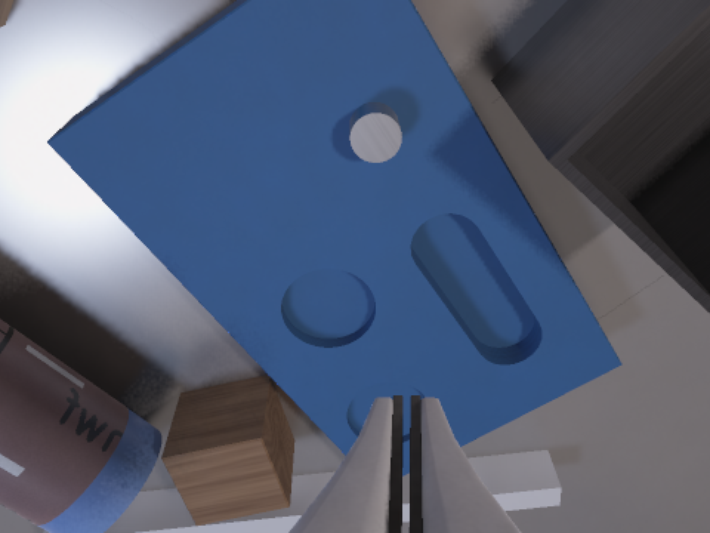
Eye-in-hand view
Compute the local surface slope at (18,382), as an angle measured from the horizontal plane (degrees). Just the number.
70
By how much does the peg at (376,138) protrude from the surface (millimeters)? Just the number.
10
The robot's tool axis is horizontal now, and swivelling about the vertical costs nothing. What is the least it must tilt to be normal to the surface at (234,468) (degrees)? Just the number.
90
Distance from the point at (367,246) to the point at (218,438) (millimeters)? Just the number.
85
